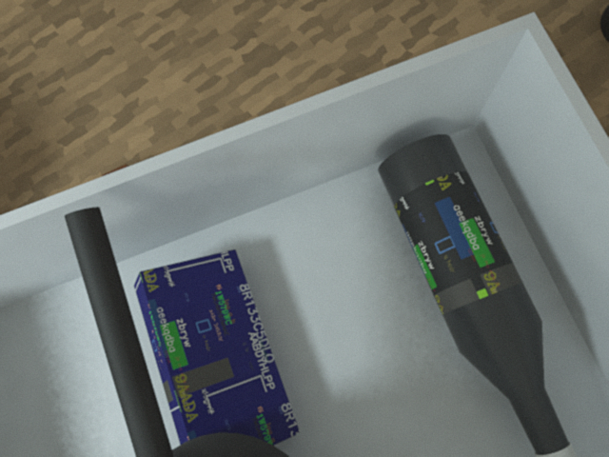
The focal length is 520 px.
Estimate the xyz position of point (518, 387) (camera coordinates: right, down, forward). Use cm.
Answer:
(17.8, 13.3, 43.2)

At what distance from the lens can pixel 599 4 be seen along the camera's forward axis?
58.2 cm

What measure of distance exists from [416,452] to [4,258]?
398 mm

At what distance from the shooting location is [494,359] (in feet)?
1.415

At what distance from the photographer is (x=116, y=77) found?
1.978 feet

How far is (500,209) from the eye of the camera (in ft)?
1.728

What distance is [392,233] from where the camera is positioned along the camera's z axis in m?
0.529

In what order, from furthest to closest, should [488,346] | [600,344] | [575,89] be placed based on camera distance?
[600,344], [488,346], [575,89]

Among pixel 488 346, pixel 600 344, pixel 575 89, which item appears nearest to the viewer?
pixel 575 89

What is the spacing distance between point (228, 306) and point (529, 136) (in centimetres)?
30.4

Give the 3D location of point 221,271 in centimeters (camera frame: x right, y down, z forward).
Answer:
(-7.8, 4.1, 48.5)

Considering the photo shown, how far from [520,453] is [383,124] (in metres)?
0.322

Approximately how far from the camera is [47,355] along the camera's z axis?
0.523 meters

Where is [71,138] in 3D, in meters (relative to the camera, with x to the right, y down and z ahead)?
(-0.263, -0.102, 0.587)

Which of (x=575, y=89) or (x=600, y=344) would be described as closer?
(x=575, y=89)

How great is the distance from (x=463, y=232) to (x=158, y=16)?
43.9 cm

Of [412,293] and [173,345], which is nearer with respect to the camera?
[173,345]

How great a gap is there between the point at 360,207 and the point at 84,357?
0.317 meters

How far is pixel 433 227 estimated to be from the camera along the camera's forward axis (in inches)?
17.96

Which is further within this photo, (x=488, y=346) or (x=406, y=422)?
(x=406, y=422)

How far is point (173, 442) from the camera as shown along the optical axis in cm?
49.4

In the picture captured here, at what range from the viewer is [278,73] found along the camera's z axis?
589mm

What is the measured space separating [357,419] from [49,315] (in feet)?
1.076
